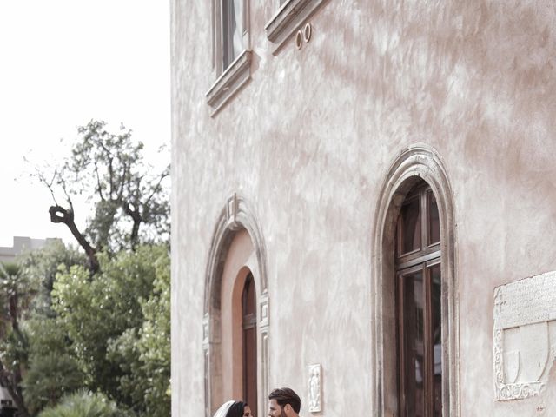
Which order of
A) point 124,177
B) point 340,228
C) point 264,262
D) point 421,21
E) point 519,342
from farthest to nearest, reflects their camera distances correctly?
point 124,177 → point 264,262 → point 340,228 → point 421,21 → point 519,342

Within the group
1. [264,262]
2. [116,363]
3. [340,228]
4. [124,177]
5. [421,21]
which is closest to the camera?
[421,21]

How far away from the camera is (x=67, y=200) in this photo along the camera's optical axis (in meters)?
47.6

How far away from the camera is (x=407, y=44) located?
9.28m

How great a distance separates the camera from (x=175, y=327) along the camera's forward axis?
17562 mm

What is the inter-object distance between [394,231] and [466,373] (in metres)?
2.01

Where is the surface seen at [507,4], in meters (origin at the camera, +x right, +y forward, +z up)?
(1.50, 7.67, 1.33)

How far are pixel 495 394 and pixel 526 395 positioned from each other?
0.38 meters

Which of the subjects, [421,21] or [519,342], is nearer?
[519,342]

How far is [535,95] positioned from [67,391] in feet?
113

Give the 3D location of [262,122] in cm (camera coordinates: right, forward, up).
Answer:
(-17, 1328, 97)

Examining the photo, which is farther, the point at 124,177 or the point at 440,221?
the point at 124,177

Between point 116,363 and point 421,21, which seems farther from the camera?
point 116,363

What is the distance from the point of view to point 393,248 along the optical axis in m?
9.79

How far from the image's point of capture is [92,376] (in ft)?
133

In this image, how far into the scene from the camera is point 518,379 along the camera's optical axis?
288 inches

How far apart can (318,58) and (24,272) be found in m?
35.0

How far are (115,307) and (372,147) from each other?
104 feet

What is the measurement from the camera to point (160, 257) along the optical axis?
37.9 meters

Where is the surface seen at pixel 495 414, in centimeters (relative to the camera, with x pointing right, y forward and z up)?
(140, 756, -133)

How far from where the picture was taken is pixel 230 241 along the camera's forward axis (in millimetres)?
15039

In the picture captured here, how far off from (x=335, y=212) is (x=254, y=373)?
4.19 m

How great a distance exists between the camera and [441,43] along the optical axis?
8641 mm
